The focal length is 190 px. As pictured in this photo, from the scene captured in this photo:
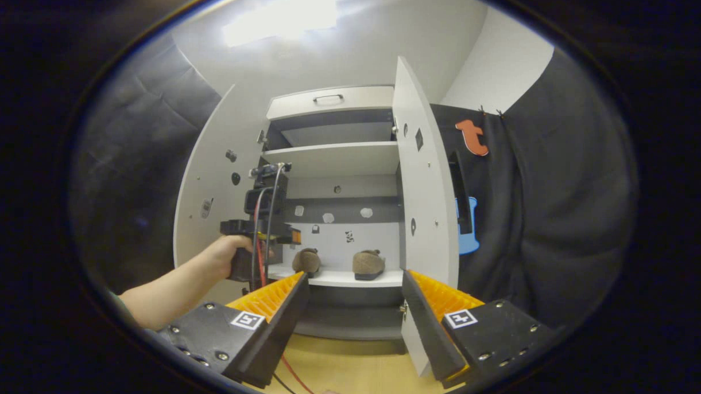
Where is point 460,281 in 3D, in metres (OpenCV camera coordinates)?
(0.543, 0.477, 0.704)

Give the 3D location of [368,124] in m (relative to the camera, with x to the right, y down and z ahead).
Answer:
(0.073, -0.338, 0.693)

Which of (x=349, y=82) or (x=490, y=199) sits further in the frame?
(x=349, y=82)

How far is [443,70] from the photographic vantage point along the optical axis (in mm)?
1385

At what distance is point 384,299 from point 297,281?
2.111 feet

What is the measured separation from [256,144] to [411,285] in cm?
61.8

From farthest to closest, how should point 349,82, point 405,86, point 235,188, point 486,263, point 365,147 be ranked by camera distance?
point 349,82
point 486,263
point 365,147
point 235,188
point 405,86

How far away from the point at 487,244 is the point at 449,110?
93.0 cm

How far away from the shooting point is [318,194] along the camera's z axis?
2.634ft

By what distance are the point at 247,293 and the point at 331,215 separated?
1.582 feet

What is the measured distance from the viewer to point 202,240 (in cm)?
29.2

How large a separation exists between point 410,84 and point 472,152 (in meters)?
0.770

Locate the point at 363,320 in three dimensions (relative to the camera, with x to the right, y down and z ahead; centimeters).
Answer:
(3.7, 45.2, 46.6)

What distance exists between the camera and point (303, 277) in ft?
0.444

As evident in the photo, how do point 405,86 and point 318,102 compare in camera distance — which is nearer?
point 405,86

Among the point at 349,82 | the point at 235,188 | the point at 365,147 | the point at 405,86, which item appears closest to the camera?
the point at 405,86

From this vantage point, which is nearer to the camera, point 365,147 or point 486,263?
point 365,147

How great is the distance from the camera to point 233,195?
1.400 ft

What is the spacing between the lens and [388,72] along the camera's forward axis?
1.461 meters

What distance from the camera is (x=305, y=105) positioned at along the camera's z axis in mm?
621

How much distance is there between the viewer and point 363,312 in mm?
535

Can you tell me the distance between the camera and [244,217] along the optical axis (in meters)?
0.475

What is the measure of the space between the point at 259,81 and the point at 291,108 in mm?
195
